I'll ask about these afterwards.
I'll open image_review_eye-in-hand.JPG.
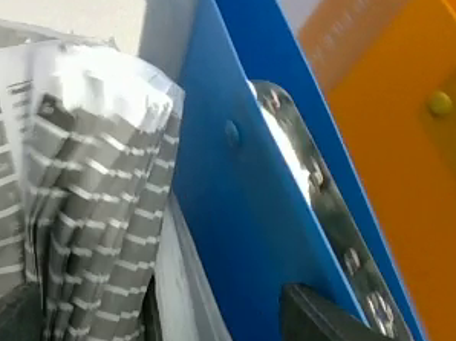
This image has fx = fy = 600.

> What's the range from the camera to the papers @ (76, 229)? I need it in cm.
The papers @ (76, 229) sit 14.2 centimeters from the camera.
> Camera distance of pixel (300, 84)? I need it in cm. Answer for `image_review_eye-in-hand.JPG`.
Pixel (300, 84) has a depth from the camera of 17.6 centimeters.
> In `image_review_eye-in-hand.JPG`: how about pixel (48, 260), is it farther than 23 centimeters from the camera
No.
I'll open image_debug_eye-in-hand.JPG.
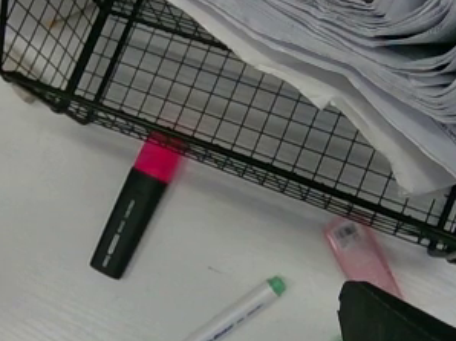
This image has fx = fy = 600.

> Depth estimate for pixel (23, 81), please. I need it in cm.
In camera coordinates, pixel (23, 81) has a depth of 33.1 centimeters.
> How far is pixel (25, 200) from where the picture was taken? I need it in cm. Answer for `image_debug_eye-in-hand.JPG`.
Pixel (25, 200) appears at a camera distance of 42.3 centimeters.
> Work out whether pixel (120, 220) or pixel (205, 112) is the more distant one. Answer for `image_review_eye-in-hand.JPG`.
Of pixel (120, 220) and pixel (205, 112), the one sitting further away is pixel (205, 112).
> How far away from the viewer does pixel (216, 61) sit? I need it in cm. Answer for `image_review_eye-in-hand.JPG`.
Pixel (216, 61) sits 17.1 centimeters from the camera.
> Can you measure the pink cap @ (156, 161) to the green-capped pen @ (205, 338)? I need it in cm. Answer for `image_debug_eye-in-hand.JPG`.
The 3D distance between the pink cap @ (156, 161) and the green-capped pen @ (205, 338) comes to 11.8 centimeters.
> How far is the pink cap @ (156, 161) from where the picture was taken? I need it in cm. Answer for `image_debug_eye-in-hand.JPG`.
The z-distance from the camera to the pink cap @ (156, 161) is 39.6 centimeters.
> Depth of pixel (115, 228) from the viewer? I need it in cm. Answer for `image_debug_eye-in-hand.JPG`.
The distance from the camera to pixel (115, 228) comes out to 39.3 centimeters.
